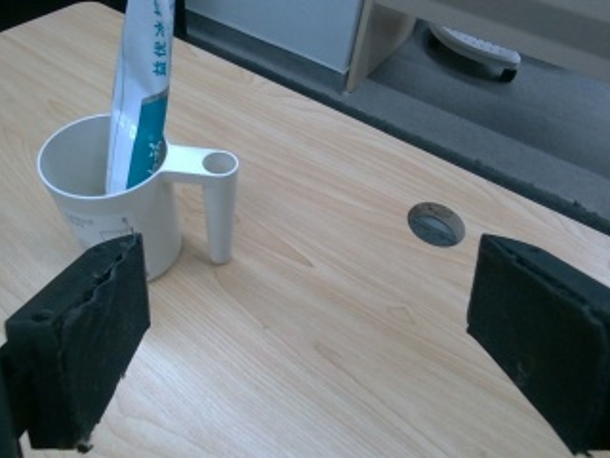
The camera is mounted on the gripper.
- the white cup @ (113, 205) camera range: 22 cm.
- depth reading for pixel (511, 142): 149 cm.
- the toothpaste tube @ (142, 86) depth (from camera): 23 cm.
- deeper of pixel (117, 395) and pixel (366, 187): Pixel (366, 187).
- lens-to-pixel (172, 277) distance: 30 cm.
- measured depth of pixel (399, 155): 42 cm.
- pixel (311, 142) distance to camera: 42 cm.
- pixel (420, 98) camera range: 161 cm.
